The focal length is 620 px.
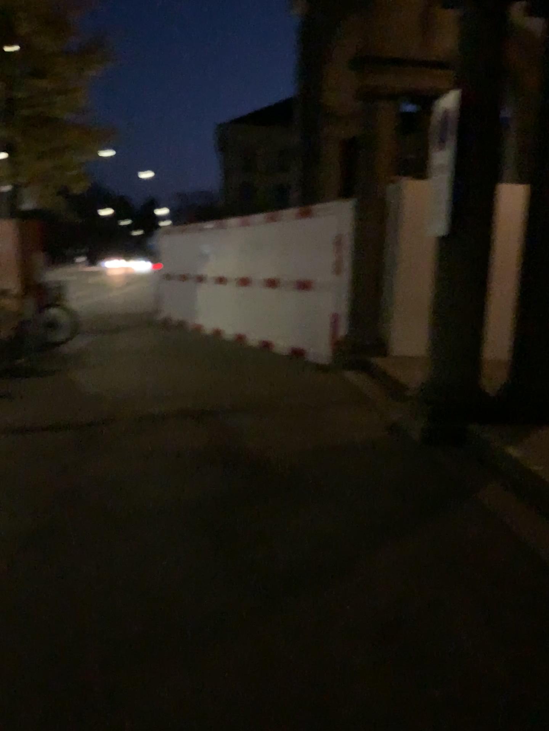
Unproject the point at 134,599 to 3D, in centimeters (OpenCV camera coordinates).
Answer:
(-56, 97, 248)

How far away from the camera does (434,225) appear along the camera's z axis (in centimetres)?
460

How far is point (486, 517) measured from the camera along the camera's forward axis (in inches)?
132

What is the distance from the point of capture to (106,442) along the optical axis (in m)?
4.64

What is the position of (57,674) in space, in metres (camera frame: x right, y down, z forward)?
(-0.71, 1.04, 2.03)

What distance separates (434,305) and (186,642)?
3.23 m

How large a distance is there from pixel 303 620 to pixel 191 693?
0.57 meters

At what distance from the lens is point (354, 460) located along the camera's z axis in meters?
4.29

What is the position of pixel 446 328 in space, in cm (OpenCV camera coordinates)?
(130, -22, 465)

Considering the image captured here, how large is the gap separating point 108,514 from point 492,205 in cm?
342

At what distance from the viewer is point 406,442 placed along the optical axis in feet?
15.3

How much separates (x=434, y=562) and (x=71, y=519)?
186cm

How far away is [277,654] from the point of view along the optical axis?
2.14m

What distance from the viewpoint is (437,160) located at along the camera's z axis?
452cm

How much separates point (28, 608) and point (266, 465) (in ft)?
6.50

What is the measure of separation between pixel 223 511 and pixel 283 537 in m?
0.45

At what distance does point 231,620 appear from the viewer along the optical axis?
2.35m

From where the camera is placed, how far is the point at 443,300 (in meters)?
4.64
